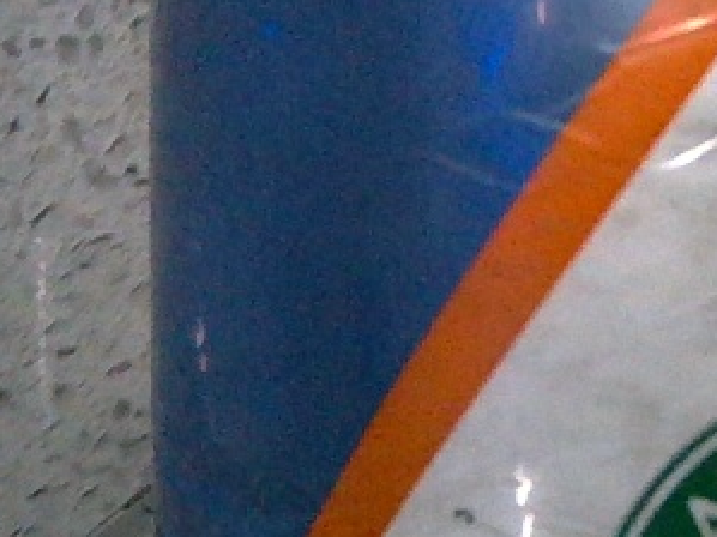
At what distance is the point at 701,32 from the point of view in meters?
0.06

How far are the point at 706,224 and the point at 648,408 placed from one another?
0.01 metres

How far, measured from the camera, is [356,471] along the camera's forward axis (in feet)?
0.21

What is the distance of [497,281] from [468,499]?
14mm

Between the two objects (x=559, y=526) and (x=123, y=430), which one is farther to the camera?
(x=123, y=430)

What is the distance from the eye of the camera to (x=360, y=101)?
0.06 m

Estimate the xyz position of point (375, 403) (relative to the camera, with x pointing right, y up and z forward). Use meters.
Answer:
(0.001, -0.009, 0.063)

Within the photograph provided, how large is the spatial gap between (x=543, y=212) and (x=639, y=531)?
0.02 meters

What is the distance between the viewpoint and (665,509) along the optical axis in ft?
0.20

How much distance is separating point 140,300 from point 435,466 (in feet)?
0.18

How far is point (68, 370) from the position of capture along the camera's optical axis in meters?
0.11

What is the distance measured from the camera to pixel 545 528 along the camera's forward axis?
61 mm

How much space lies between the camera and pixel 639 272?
2.31 inches

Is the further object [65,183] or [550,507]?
[65,183]

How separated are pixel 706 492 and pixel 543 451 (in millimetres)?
11

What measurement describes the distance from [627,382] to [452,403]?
11 millimetres

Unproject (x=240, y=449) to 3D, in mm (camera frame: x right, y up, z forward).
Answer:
(-8, -13, 68)

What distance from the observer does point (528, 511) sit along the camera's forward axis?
61mm

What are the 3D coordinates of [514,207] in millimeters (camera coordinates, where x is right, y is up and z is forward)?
(10, 4, 60)

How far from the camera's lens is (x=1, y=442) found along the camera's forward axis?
0.342 ft
